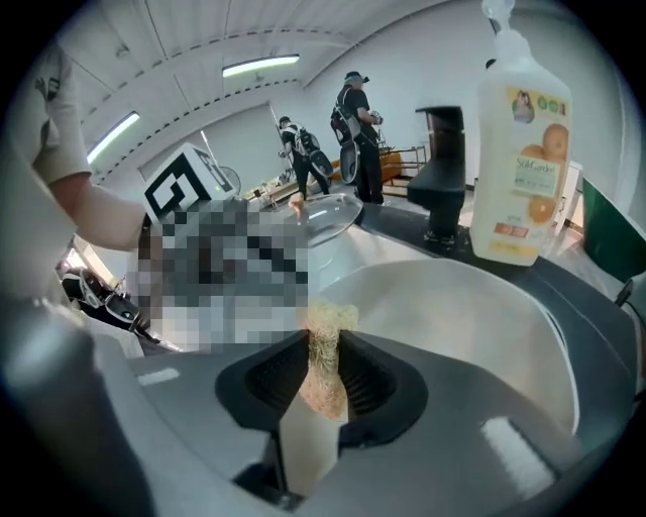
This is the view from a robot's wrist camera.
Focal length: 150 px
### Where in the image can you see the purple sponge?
There isn't a purple sponge in this view.

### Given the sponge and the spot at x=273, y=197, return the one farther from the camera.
The spot at x=273, y=197, by depth.

